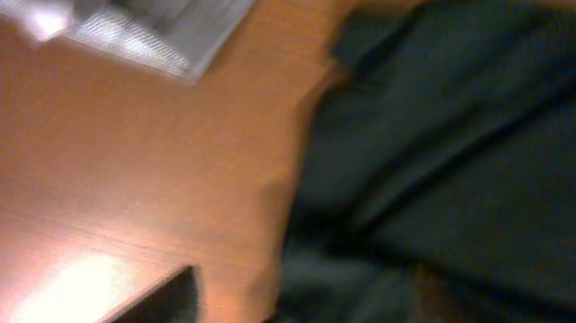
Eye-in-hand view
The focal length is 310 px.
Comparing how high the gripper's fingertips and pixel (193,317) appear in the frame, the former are higher.
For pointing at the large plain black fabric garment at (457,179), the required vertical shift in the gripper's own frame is down.
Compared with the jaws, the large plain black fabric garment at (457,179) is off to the right.
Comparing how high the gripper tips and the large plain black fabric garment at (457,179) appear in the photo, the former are lower.
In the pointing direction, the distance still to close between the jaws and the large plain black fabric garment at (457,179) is 12.1 centimeters.
